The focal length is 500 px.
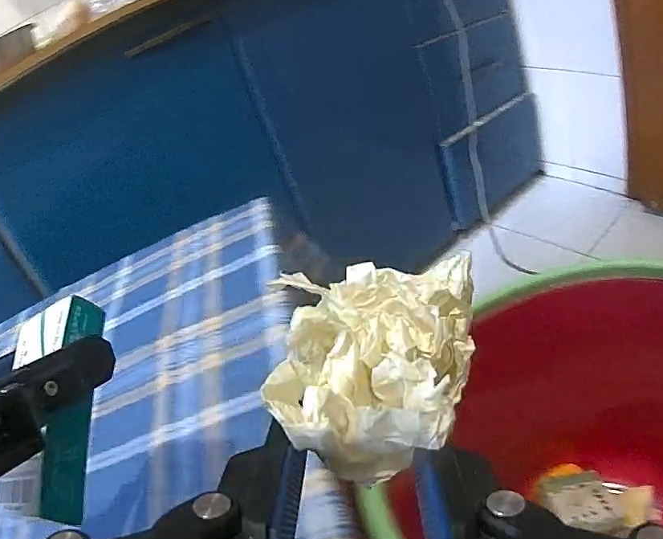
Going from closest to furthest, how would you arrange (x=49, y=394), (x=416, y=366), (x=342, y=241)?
(x=416, y=366) < (x=49, y=394) < (x=342, y=241)

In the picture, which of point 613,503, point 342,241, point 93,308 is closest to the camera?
point 93,308

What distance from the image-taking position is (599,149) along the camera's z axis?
1181mm

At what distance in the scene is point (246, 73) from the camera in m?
0.780

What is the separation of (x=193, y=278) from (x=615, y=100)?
1.146 meters

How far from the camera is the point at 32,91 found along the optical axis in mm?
586

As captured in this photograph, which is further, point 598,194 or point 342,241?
point 598,194

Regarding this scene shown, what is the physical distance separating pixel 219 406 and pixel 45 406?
147 millimetres

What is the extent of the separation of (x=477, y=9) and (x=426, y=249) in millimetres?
612

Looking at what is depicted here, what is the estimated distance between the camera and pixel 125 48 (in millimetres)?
648

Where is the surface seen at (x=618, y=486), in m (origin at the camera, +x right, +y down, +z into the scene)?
(0.264, 0.200, 0.367)

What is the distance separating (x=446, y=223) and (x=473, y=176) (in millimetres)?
142

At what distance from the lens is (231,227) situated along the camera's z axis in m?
0.462

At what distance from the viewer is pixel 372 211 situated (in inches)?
41.19

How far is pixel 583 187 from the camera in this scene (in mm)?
1271

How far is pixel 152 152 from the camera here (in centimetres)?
73.0

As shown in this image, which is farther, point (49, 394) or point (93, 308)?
point (93, 308)

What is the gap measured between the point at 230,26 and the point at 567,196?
100.2 cm

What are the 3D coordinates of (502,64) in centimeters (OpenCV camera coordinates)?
(43.6, -53.3, 114.2)

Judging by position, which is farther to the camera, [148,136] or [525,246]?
[525,246]

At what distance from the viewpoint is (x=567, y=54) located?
1082 millimetres

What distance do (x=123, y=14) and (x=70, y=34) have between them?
0.278 feet

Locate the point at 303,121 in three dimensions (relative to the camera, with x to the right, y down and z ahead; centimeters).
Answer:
(-5.2, -27.0, 87.5)
